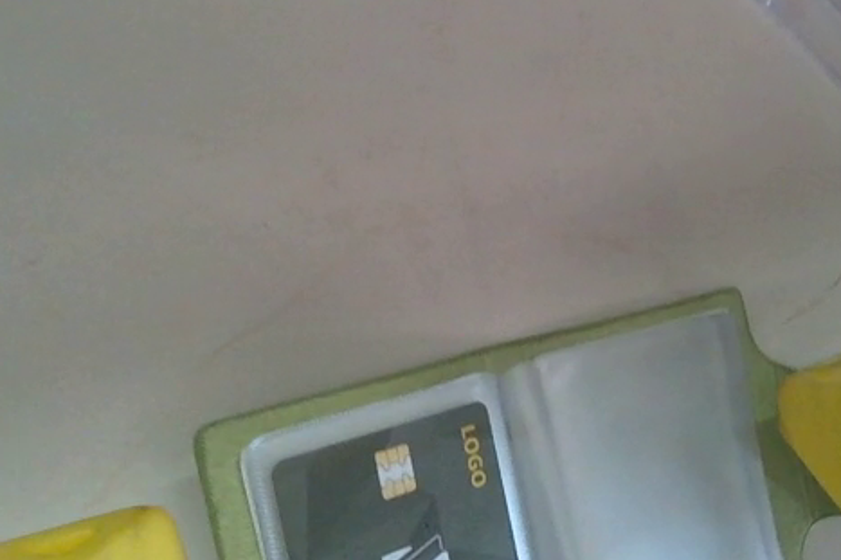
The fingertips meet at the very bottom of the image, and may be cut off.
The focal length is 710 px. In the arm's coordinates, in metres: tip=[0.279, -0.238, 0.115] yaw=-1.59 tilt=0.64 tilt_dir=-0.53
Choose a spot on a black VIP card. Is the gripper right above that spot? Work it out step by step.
Black VIP card: at (397, 521)
Going straight down, the gripper lands at: (421, 458)
Gap right in the image ≈ -0.006 m
Gap up in the image ≈ -0.014 m
Image right, in the arm's axes = (cos(yaw), sin(yaw)) = (cos(-1.59), sin(-1.59)) = (-0.019, -1.000)
Image up, in the arm's axes = (-sin(yaw), cos(yaw)) = (1.000, -0.019)
Move = gap right × image right + gap up × image up = -0.006 × (-0.019, -1.000) + (-0.014) × (1.000, -0.019) = (-0.014, 0.006) m
Goal = tip + move = (0.279, -0.238) + (-0.014, 0.006) = (0.265, -0.232) m
Distance to move = √((-0.014)² + 0.006²) = 0.015 m
Lined up (within 0.02 m)? 0.015 < 0.02, so yes
